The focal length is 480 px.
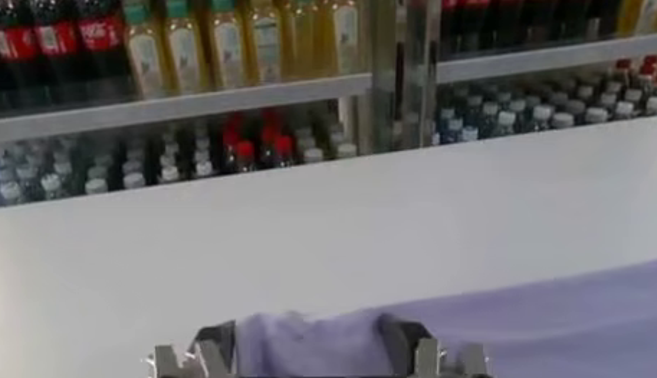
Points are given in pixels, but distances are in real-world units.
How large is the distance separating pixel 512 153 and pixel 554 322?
19.8cm

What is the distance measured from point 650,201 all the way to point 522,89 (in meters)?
0.984

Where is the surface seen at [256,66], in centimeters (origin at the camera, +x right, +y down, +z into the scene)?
(-13.4, -22.4, 88.0)

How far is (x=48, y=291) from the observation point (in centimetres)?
26.9

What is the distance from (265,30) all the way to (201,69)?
0.434ft

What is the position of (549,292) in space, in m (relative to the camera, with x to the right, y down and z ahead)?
(0.118, 0.056, 0.264)

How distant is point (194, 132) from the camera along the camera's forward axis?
1.095 meters

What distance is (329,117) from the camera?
3.770 feet

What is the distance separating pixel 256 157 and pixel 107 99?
0.308 m

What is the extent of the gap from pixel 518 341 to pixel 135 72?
791 mm

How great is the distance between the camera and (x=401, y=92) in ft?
2.801

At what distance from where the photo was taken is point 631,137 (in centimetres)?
43.2

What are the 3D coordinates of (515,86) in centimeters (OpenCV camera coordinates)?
(46.7, -25.5, 126.6)

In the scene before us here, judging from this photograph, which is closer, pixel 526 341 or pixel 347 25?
pixel 526 341

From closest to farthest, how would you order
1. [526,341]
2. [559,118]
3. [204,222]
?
[526,341]
[204,222]
[559,118]

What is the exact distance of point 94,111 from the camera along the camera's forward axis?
2.653 ft

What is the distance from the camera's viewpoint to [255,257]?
295mm

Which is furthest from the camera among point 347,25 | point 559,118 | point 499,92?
point 499,92

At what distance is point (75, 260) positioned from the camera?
0.295 metres

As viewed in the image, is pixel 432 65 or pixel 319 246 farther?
pixel 432 65

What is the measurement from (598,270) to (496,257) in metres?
0.053

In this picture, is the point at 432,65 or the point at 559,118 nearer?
the point at 432,65

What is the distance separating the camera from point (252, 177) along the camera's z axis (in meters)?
0.389
